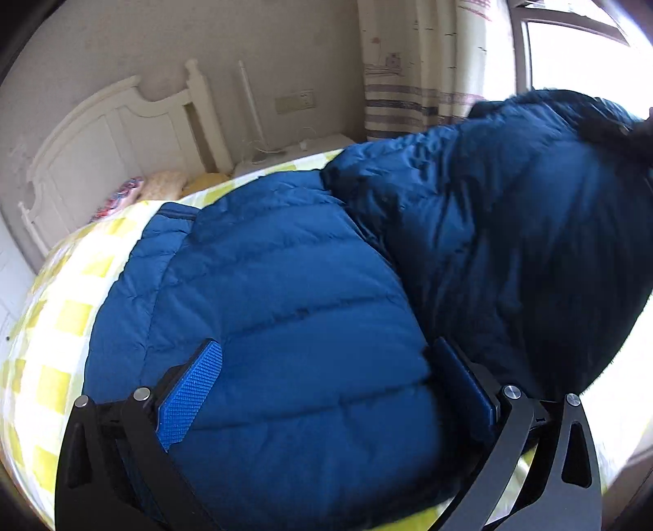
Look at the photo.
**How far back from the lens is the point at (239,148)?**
100.2 centimetres

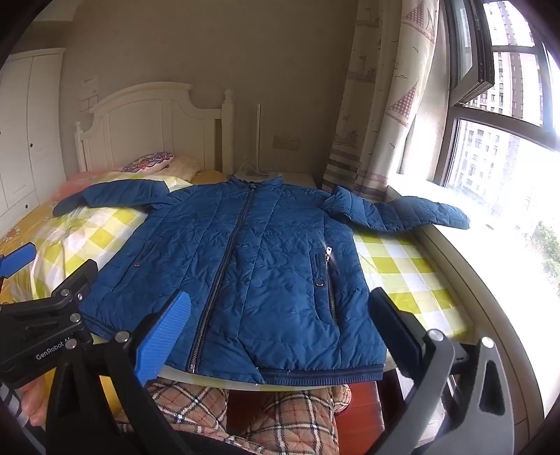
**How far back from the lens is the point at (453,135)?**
72.9 centimetres

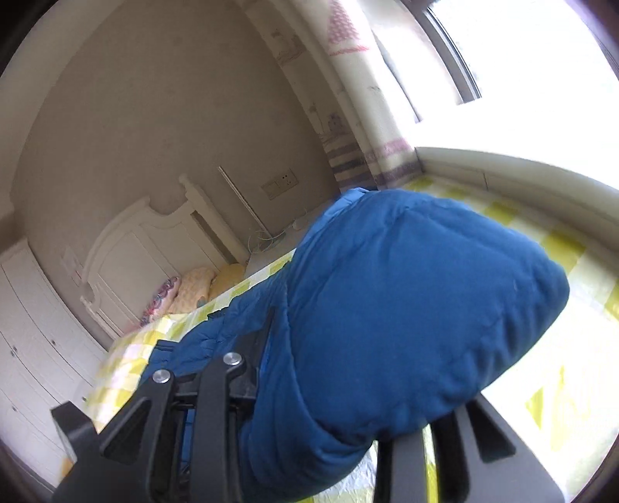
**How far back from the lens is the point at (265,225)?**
123.5 centimetres

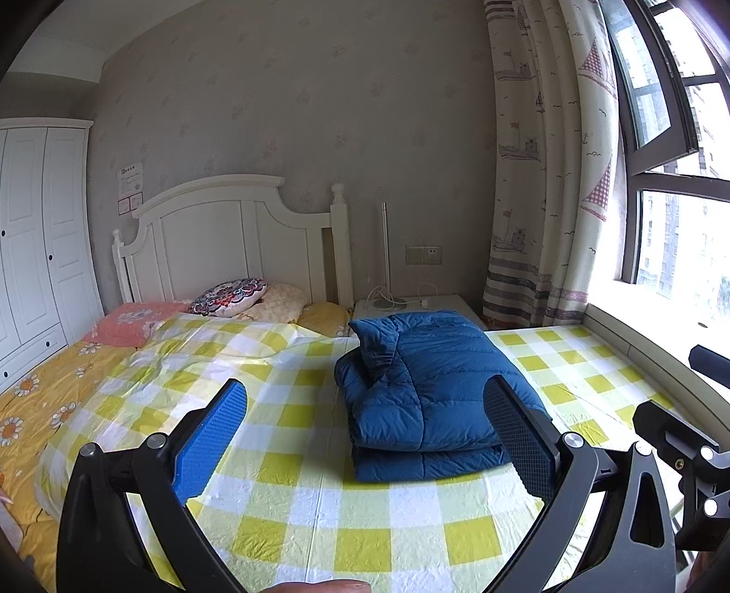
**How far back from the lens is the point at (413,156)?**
119.4 centimetres

